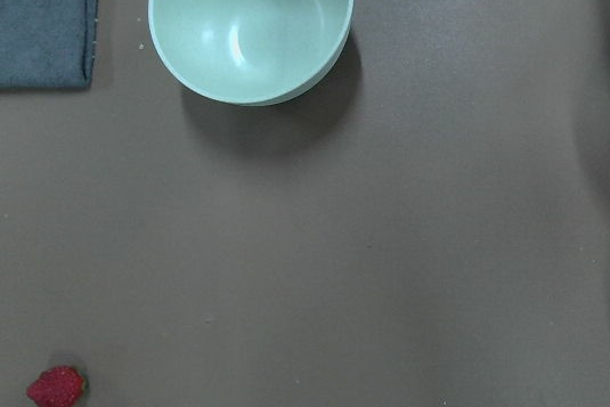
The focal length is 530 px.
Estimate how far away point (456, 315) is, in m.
0.35
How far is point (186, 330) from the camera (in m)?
0.38
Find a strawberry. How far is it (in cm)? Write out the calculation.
Pixel: (56, 389)
Edges: (42, 372), (75, 404)
Size in the image = √((75 − 42)² + (404 − 372)²) = 46 px
Physical size ≈ 3.3 cm
Depth = focal length × physical size / size in the image = 530 × 3.3 / 46 = 38.0 cm
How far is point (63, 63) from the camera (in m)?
0.40
